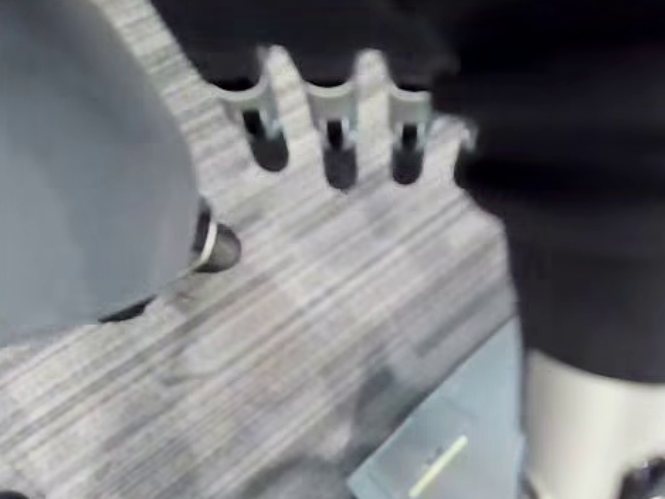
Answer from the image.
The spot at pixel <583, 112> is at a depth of 44 millimeters.
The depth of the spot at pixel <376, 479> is 534 millimeters.
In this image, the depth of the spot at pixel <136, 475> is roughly 525 millimeters.
